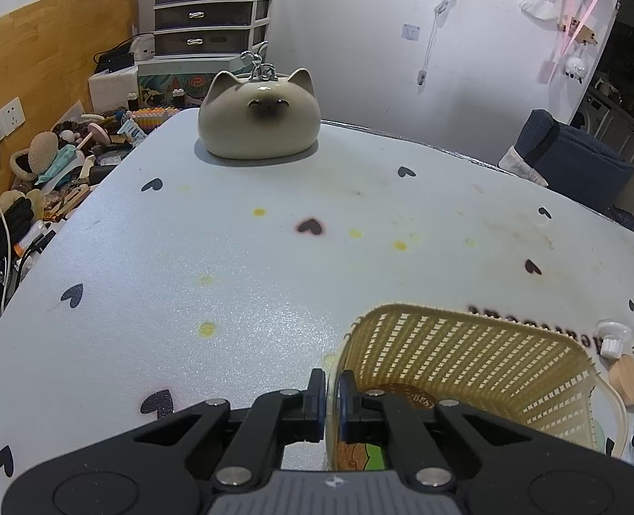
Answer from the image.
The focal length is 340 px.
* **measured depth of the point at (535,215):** 47.8 centimeters
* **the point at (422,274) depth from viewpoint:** 35.4 centimeters
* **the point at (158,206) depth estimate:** 38.5 centimeters
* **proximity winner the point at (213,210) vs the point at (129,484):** The point at (129,484)
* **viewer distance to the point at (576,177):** 69.5 centimeters
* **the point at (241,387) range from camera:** 24.9 centimeters
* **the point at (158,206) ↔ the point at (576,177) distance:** 95.2 centimeters
